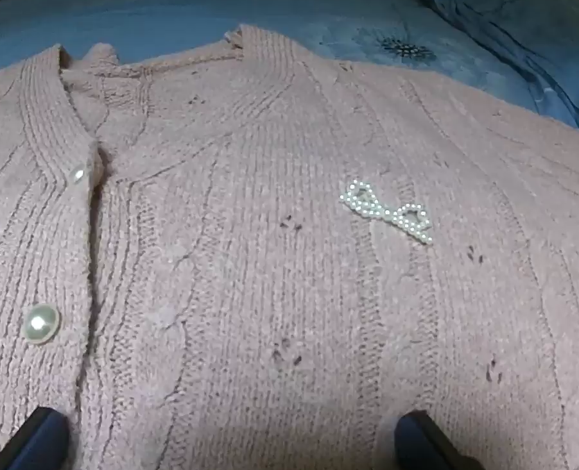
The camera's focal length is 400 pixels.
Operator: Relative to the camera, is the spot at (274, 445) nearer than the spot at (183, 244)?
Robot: Yes.
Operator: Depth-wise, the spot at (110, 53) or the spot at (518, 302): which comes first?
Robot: The spot at (518, 302).
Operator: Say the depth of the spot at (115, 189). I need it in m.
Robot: Around 0.142 metres.
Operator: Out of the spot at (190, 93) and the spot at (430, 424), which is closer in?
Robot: The spot at (430, 424).
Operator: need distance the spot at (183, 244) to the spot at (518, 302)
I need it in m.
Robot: Around 0.122 metres.
